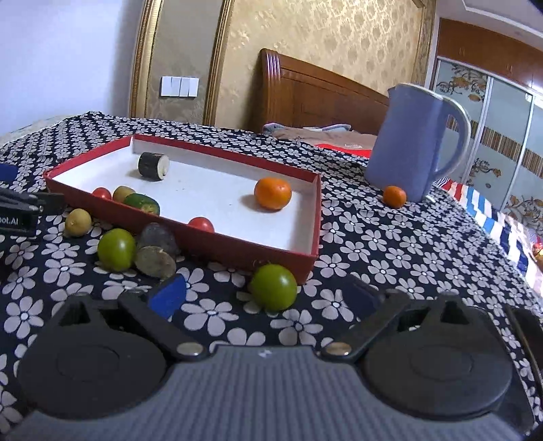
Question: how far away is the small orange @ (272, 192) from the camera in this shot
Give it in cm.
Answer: 29.1 centimeters

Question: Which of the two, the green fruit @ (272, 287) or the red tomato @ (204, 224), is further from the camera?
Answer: The red tomato

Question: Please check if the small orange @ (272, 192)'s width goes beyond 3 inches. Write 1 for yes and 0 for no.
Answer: 0

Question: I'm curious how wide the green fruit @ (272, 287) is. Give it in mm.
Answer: 34 millimeters

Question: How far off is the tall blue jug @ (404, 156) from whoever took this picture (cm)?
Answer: 43.8 centimeters

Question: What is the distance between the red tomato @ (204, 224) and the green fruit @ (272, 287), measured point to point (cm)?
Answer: 8.5 centimeters

